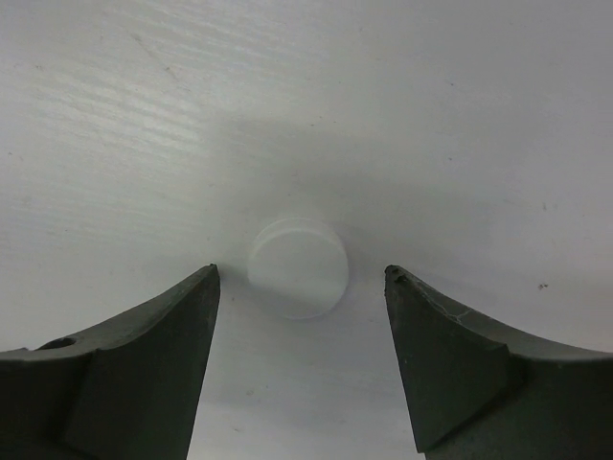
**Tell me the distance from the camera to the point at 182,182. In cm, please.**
13.8 centimeters

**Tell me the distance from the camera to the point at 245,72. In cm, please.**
12.5 centimeters

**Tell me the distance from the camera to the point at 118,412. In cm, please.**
6.8 centimeters

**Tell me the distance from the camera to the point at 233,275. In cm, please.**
15.3 centimeters

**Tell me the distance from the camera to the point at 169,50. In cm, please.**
12.2 centimeters

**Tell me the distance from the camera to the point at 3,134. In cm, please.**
13.2 centimeters

